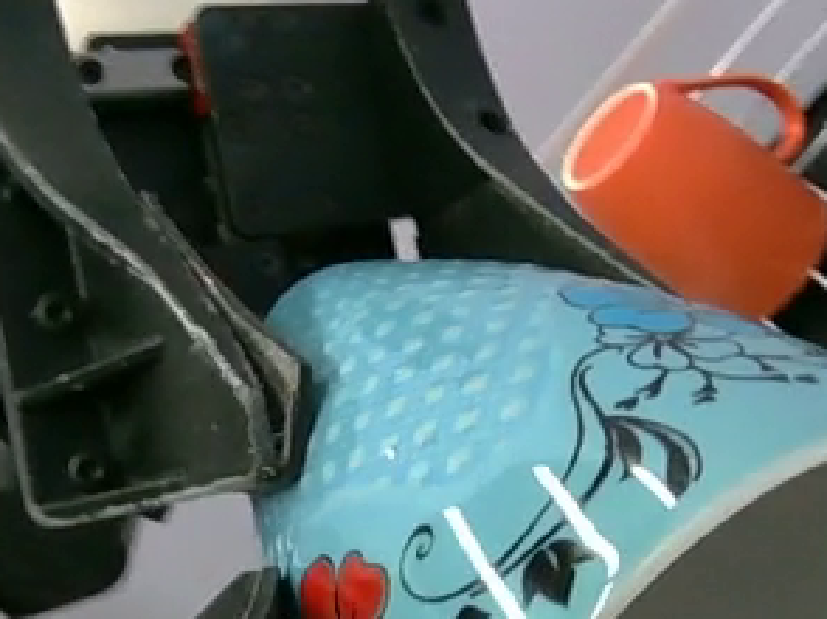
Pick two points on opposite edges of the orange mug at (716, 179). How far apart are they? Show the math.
True size ≈ 11.8 cm
Opposite edges: (616, 93), (816, 265)
Size in pixels = √((816 - 616)² + (265 - 93)²) = 264 px
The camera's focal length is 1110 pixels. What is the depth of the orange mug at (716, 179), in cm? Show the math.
Depth = focal length · true size / size in pixels = 1110 · 11.8 / 264 = 49.6 cm
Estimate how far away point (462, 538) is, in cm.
12.0
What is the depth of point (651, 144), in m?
0.466
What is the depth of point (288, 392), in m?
0.154
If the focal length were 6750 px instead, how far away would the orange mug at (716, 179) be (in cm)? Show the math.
Depth = focal length · true size / size in pixels = 6750 · 11.8 / 264 = 301.7 cm
